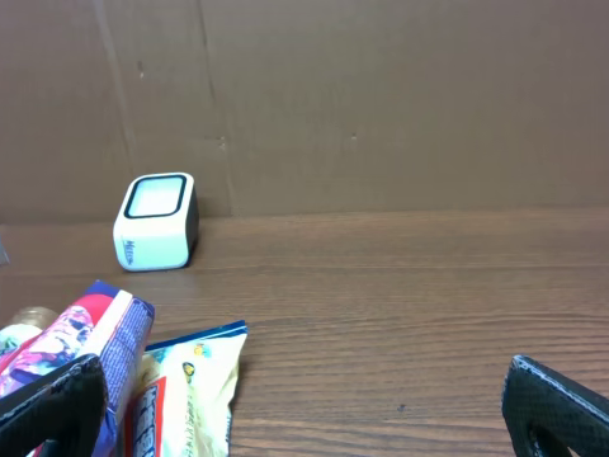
- What is the distance between the camera and the point at column 424, row 323? Round it.
- About 15 inches.
- I need to know: is the point at column 404, row 302 over 20 inches from the camera?
- No
- I'd like to know the distance between the point at column 171, row 250 and the point at column 404, row 302. Round it.
- Just about 11 inches.
- Report the point-to-point distance between the point at column 424, row 323 and the point at column 237, row 205. Round it.
- Roughly 14 inches.
- What is the distance between the point at column 89, row 47 and the point at column 367, row 99, measured point to point? Round it.
- I get 15 inches.
